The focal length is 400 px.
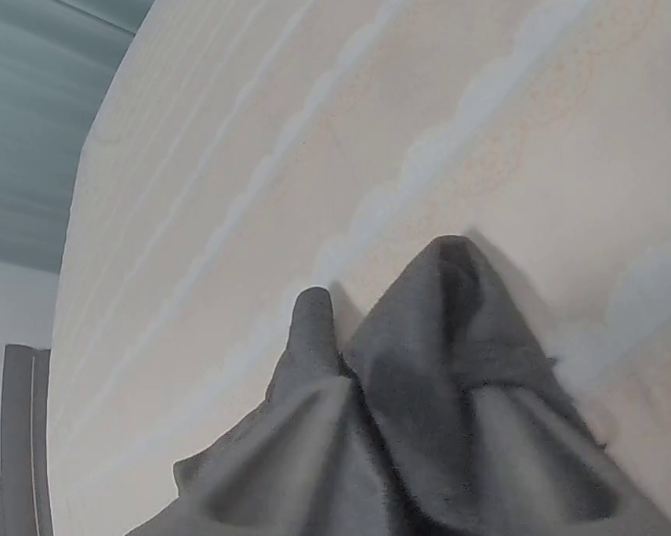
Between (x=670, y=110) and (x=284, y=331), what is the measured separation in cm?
16.4

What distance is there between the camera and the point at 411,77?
142mm

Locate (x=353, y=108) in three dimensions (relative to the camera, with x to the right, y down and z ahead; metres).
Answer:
(0.007, -0.068, 0.166)

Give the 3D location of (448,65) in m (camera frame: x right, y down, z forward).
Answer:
(0.040, -0.072, 0.129)

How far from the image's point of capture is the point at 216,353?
22.8 cm

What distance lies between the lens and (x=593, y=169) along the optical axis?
89 mm

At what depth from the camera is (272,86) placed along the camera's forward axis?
0.750 feet

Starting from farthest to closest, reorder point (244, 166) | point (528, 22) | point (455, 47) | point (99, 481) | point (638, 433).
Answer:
point (99, 481) → point (244, 166) → point (455, 47) → point (528, 22) → point (638, 433)

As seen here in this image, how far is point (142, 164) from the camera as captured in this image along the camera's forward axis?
0.47 metres

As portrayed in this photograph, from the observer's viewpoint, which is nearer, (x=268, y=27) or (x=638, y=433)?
(x=638, y=433)

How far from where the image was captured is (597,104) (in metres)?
0.09

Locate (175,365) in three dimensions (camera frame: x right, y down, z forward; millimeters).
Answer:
(-109, 69, 278)

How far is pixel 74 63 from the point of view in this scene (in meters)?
1.27

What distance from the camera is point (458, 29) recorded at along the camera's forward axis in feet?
0.41

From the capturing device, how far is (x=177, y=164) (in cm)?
34.8

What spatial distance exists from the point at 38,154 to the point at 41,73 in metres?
0.43

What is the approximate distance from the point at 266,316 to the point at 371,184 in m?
0.08

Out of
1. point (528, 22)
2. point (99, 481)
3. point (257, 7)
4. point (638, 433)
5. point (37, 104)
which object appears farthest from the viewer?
point (37, 104)

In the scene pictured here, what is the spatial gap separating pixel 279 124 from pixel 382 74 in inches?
3.02

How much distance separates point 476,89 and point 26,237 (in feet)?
8.25

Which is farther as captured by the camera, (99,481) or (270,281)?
(99,481)

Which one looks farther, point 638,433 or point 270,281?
point 270,281

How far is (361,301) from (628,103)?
0.351 feet
